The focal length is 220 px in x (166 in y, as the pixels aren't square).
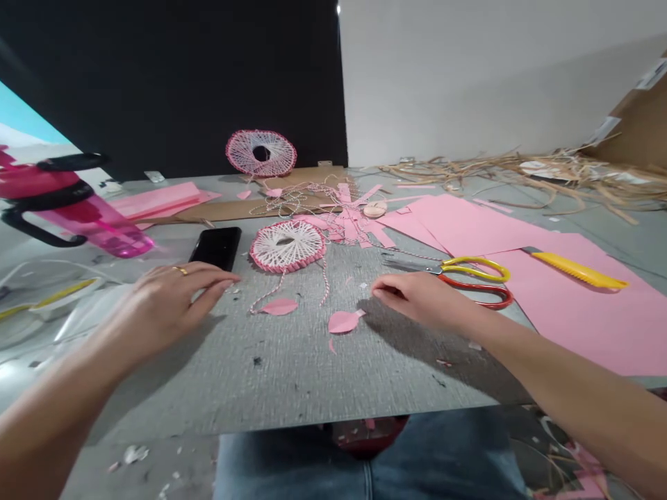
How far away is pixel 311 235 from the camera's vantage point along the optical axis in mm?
444

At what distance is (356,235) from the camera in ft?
1.499

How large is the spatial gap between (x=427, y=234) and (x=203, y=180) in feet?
2.473

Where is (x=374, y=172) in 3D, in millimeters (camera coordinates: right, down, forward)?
(141, -346, 727)

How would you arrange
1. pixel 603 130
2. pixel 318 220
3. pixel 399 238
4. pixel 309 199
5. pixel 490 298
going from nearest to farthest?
pixel 490 298 < pixel 399 238 < pixel 318 220 < pixel 309 199 < pixel 603 130

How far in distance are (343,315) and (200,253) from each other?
0.311m

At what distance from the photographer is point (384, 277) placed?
0.273m

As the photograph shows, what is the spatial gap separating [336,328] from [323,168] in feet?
2.330

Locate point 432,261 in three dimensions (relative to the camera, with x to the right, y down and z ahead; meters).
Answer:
(0.179, 0.027, 0.378)

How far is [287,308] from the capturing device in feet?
1.101

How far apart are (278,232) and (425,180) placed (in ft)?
1.608

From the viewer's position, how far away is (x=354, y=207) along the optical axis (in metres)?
0.542

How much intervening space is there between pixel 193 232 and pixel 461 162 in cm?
86.6

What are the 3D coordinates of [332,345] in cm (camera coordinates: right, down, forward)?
(0.0, 16.3, 28.2)

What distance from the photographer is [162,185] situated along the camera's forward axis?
0.801 meters

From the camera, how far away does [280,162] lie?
70.3 centimetres

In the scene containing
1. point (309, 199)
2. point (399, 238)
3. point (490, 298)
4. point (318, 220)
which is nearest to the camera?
point (490, 298)

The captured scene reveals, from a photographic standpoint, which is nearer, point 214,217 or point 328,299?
point 328,299

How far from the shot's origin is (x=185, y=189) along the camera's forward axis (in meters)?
0.726

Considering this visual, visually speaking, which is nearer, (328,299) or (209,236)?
(328,299)

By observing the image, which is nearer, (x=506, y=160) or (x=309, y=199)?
(x=309, y=199)

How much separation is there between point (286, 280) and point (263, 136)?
605 millimetres

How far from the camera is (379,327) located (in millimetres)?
293
